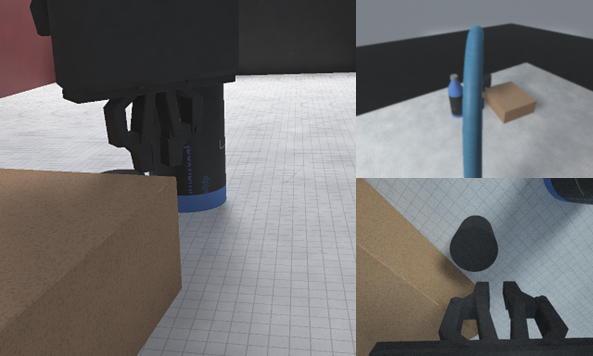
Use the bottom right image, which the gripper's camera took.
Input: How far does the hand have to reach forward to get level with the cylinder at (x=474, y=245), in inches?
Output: 0.4 in
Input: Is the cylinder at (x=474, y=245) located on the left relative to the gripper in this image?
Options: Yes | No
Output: Yes
